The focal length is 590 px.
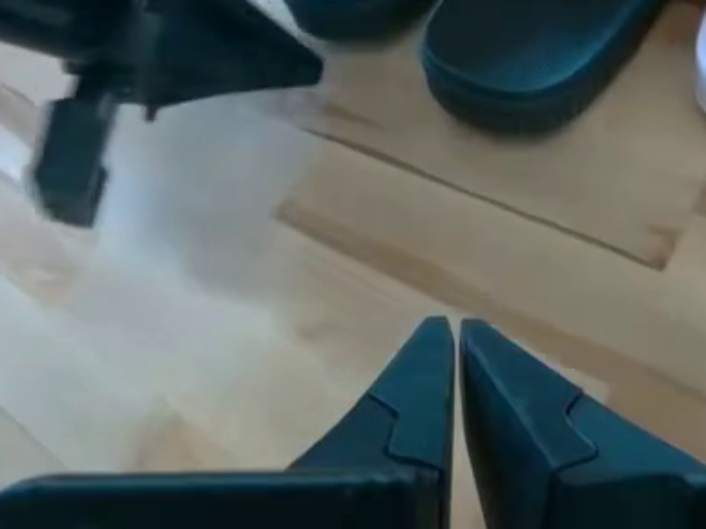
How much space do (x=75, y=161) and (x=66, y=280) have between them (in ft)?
0.357

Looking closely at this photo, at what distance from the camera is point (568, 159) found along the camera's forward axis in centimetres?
22.7

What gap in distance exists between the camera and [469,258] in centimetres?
22.8

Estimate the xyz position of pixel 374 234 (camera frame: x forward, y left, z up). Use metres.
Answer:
(0.248, -0.010, 0.013)

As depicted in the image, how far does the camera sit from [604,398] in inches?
7.53

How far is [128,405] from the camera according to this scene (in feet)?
0.862

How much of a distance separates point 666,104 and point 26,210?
32.0cm

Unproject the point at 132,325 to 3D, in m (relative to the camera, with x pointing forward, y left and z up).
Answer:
(0.278, 0.098, -0.027)

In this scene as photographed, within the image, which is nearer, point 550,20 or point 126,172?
point 550,20

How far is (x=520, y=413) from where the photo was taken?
0.070m

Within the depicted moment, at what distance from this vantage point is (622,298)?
200mm

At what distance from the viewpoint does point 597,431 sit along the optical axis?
2.53 inches

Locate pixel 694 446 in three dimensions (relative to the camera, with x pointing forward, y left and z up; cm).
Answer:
(17.7, -10.6, -5.7)

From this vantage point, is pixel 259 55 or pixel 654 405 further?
pixel 259 55

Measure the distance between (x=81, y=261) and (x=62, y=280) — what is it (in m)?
0.012

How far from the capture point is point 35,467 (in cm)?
26.9

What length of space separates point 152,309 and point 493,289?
0.154 m

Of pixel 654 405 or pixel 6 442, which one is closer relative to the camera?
pixel 654 405

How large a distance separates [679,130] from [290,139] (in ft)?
0.554

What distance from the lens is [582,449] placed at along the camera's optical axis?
60mm

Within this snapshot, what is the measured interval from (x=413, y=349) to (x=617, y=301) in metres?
0.139
